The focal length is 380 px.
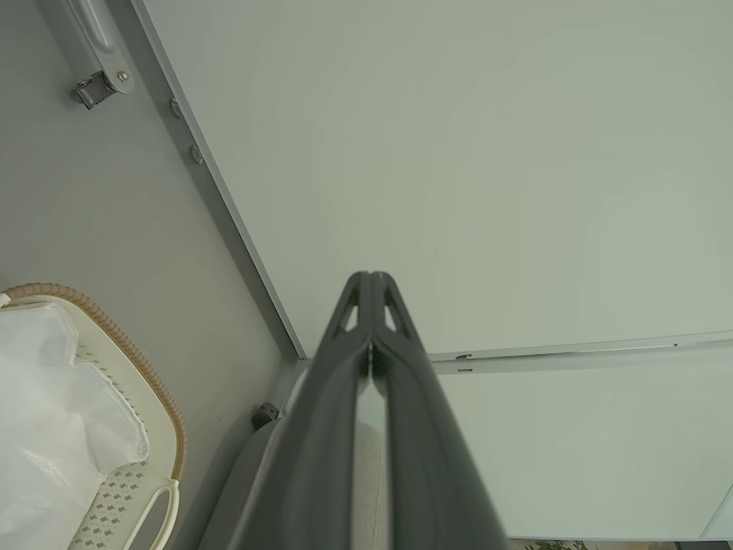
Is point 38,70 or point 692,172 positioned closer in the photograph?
point 38,70

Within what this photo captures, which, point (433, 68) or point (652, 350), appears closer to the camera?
point (433, 68)

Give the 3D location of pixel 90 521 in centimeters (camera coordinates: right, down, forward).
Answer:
(-31.7, 28.5, 41.2)

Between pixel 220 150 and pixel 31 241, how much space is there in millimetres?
335

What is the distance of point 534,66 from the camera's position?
20.96 inches

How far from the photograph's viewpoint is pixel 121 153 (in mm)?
583

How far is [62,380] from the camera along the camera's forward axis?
40.7 cm

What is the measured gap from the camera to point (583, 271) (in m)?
0.73

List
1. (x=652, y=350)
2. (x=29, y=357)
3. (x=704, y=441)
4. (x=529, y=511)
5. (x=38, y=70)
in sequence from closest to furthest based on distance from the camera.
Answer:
(x=29, y=357) < (x=38, y=70) < (x=652, y=350) < (x=704, y=441) < (x=529, y=511)

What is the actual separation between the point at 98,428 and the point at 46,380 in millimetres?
91

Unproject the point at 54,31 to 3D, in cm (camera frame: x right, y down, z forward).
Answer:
(-44.1, -34.4, 48.1)

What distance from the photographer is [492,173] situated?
25.16 inches

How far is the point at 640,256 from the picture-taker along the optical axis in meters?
0.69

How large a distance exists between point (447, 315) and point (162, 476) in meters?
0.60

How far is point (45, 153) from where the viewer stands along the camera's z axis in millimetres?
465

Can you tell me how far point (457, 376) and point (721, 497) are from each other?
3.123ft

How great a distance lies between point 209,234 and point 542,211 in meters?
0.66

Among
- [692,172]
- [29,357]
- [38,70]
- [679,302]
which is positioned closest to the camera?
[29,357]

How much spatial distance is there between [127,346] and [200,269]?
0.36m

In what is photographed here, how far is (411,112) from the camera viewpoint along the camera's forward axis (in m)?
0.60

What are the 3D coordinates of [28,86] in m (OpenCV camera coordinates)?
(-0.441, -0.246, 0.447)

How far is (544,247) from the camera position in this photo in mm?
709

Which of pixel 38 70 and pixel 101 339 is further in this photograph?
pixel 38 70
